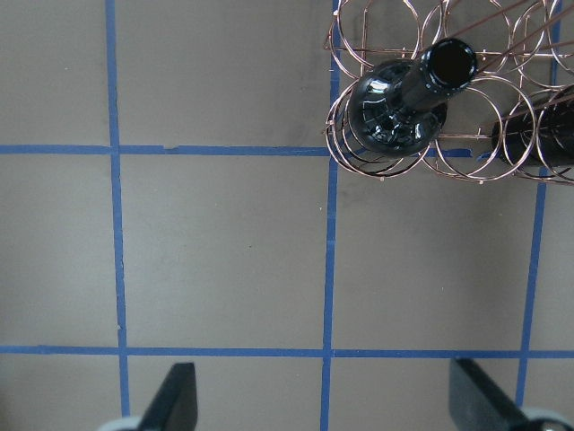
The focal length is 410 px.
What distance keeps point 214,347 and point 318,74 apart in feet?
1.105

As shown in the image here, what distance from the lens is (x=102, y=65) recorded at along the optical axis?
448mm

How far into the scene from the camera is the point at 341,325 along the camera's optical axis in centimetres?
49.2

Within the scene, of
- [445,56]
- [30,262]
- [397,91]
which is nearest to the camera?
[445,56]

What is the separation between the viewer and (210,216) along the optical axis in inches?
18.59

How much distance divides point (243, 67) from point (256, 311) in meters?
0.276

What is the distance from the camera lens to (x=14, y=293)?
1.591 ft

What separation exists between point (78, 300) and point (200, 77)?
11.59 inches

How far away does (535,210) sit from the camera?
47.2cm

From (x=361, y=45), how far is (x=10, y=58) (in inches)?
15.00

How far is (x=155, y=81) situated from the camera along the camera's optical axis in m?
0.450

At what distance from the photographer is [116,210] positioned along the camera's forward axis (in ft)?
1.545

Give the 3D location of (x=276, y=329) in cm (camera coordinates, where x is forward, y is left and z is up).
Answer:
(49.2, 1.9, -13.9)

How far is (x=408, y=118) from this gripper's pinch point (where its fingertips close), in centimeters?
18.3

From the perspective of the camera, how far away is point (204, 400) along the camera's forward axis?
19.91 inches

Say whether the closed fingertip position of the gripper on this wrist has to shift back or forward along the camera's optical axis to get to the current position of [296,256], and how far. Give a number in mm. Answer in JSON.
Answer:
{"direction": "forward", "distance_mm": 320}

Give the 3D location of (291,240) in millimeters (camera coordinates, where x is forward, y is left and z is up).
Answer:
(477, 2, -32)

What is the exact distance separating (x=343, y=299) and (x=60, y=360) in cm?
34.9

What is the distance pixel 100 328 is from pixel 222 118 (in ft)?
0.943

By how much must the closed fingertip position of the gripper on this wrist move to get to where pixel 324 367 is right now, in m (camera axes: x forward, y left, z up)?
(0.339, -0.027, -0.127)

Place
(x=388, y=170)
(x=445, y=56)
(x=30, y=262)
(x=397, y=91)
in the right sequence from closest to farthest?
(x=445, y=56)
(x=397, y=91)
(x=388, y=170)
(x=30, y=262)

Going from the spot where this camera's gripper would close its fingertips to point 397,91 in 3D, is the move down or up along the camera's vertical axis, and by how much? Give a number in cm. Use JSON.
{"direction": "up", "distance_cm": 13.8}

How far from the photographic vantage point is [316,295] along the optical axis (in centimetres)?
48.6

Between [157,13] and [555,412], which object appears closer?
[157,13]

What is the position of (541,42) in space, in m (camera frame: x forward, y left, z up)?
(0.428, -0.258, 0.177)

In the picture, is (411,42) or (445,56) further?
(411,42)

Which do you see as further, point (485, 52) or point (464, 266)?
point (464, 266)
